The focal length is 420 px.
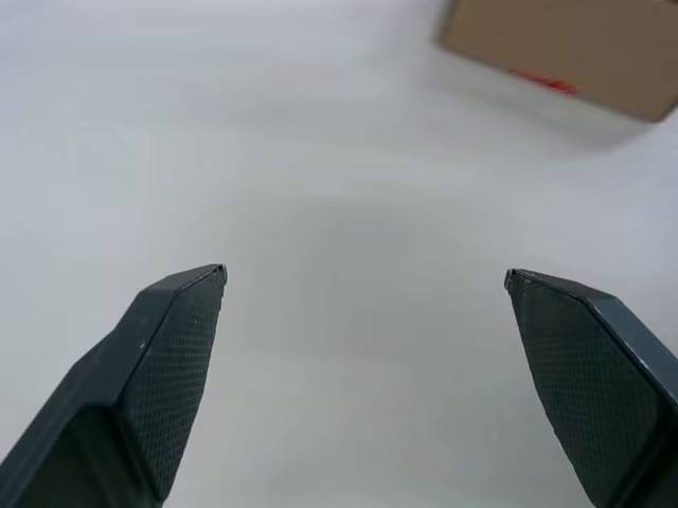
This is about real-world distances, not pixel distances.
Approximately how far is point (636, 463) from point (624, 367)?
1.3 cm

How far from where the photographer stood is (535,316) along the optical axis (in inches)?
3.51

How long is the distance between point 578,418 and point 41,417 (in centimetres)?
8.4

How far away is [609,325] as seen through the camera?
66 millimetres

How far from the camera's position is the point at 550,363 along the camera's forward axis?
0.266ft

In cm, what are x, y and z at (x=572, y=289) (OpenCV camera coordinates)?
(4.5, 0.7, 8.0)

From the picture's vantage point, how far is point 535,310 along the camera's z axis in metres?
0.089

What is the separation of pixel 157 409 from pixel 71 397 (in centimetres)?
1.3

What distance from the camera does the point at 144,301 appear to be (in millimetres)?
70

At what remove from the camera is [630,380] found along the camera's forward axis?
60mm

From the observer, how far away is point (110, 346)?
0.062 meters

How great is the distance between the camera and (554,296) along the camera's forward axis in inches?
3.22

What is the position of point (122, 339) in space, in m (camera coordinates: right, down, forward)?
(-0.033, 0.013, 0.063)

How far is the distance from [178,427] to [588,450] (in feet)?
0.230

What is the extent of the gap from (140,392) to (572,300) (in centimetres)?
7.4

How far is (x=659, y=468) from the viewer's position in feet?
0.187

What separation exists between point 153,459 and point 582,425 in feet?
0.232

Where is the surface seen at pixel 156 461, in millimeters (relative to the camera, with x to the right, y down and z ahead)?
(-28, 32, 64)
